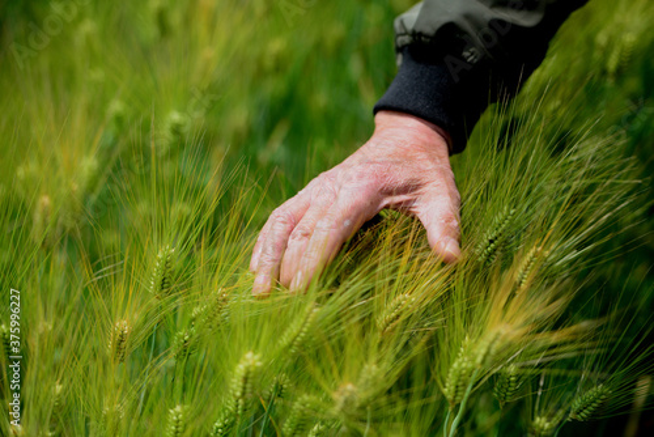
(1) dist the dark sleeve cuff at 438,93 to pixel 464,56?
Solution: 3.7 cm
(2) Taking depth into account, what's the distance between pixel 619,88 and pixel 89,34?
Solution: 54.8 cm
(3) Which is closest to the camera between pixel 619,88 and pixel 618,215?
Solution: pixel 618,215
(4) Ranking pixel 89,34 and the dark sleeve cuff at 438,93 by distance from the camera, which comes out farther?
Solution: pixel 89,34
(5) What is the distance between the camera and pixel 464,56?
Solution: 59.4 cm
